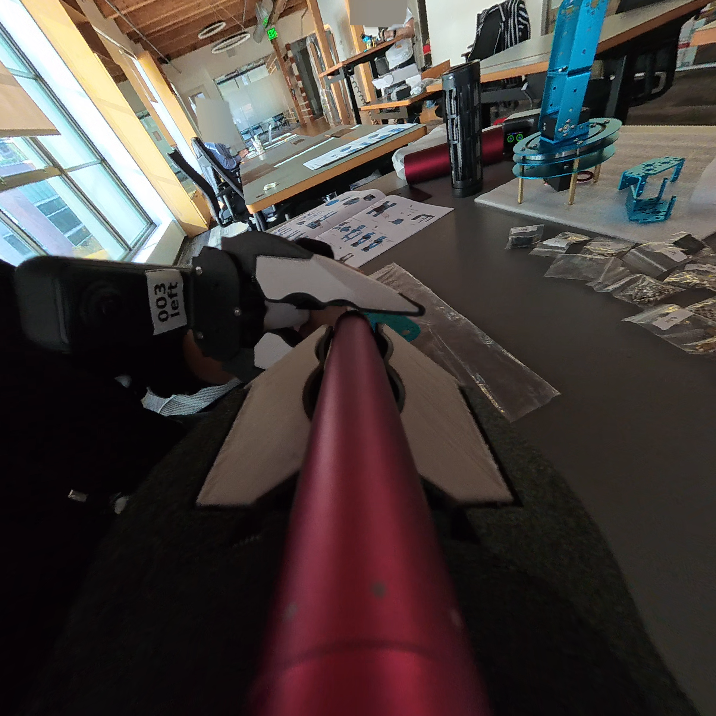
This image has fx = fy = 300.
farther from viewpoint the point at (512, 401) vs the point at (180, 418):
the point at (180, 418)
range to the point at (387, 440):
6.4 cm
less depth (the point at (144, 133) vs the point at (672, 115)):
the point at (672, 115)
